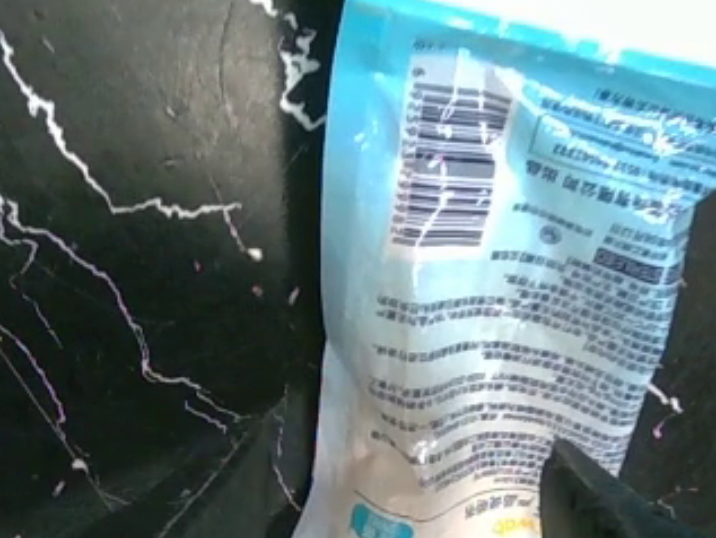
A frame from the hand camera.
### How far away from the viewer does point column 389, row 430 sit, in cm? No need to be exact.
16 cm

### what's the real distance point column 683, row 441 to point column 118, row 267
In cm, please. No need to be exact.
16 cm

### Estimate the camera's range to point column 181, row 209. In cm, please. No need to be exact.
15 cm

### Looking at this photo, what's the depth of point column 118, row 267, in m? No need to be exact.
0.14 m

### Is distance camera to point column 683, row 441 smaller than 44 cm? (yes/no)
Yes

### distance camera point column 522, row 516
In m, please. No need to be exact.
0.18 m

